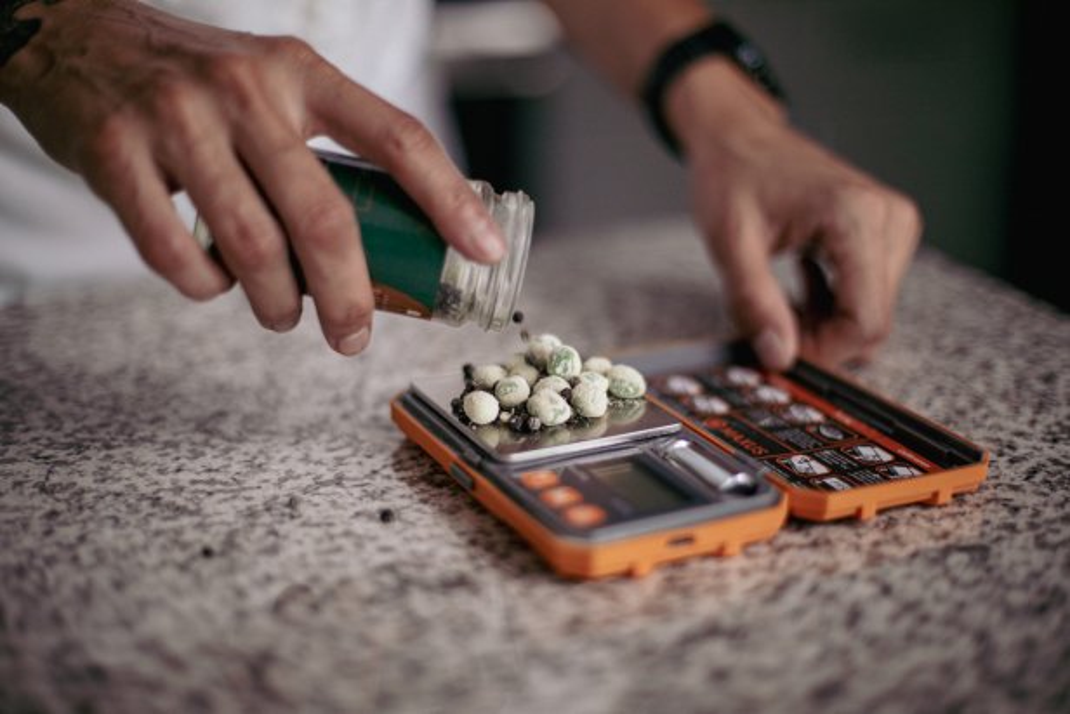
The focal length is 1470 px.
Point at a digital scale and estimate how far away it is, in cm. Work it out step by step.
Position in the image: (693, 459)
Edges: (417, 443), (985, 454)
Size in pixels = √((985 - 417)² + (454 - 443)²) = 568 px
Actual size ≈ 15.9 cm
Depth = focal length · actual size / size in pixels = 1470 · 15.9 / 568 = 41.1 cm
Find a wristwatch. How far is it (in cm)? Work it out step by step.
Position in the image: (690, 54)
Edges: (643, 98), (756, 46)
Size in pixels = √((756 - 643)² + (98 - 46)²) = 124 px
Actual size ≈ 5.3 cm
Depth = focal length · actual size / size in pixels = 1470 · 5.3 / 124 = 62.8 cm
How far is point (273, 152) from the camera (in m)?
0.39
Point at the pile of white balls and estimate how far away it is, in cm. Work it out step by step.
Position in the image: (544, 388)
Edges: (454, 400), (641, 377)
Size in pixels = √((641 - 454)² + (400 - 377)²) = 188 px
Actual size ≈ 5.5 cm
Depth = focal length · actual size / size in pixels = 1470 · 5.5 / 188 = 43.0 cm
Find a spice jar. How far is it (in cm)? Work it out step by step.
Position in the image: (422, 251)
Edges: (197, 219), (520, 282)
Size in pixels = √((520 - 197)² + (282 - 219)²) = 329 px
Actual size ≈ 9.1 cm
Depth = focal length · actual size / size in pixels = 1470 · 9.1 / 329 = 40.7 cm
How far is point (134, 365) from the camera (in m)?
0.51
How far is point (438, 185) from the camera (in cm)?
39.6
